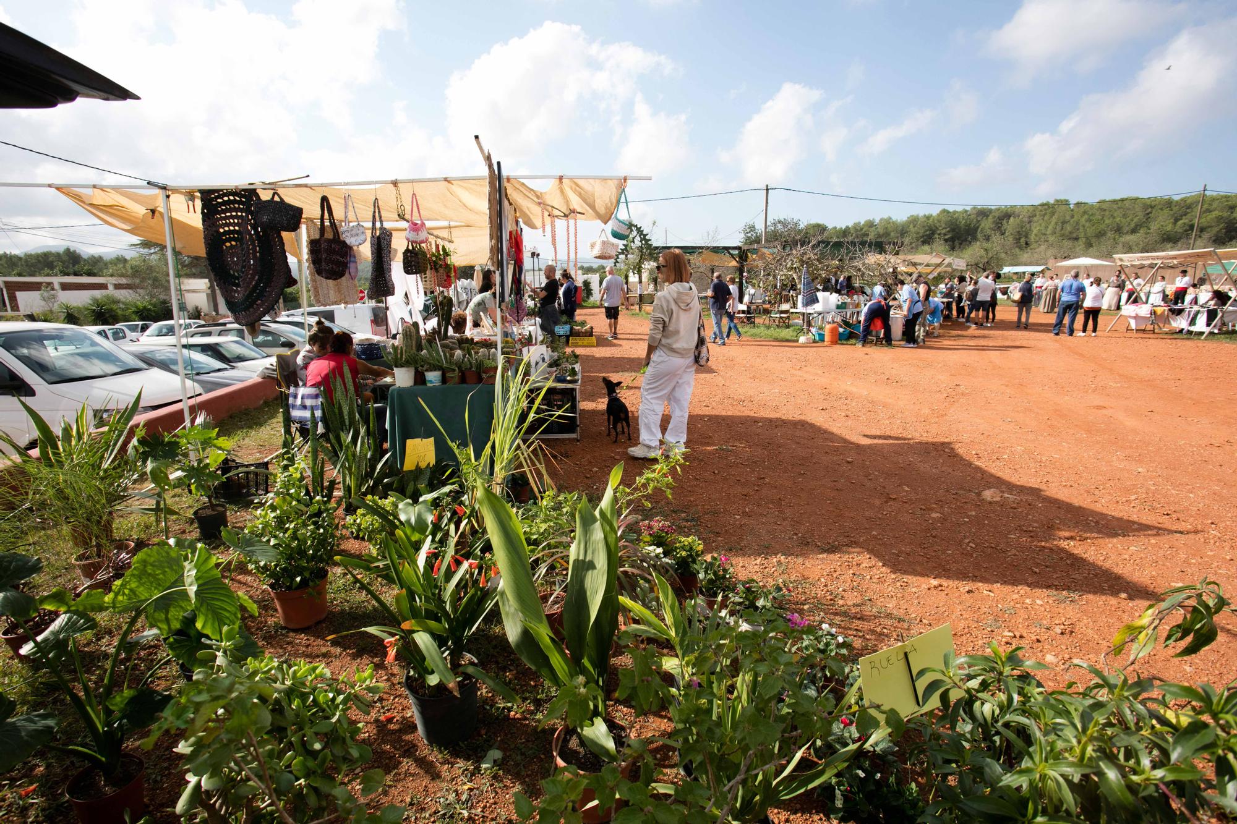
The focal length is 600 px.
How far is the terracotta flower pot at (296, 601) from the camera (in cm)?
272.7
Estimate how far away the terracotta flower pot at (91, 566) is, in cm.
289.6
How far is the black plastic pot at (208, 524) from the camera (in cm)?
353.7
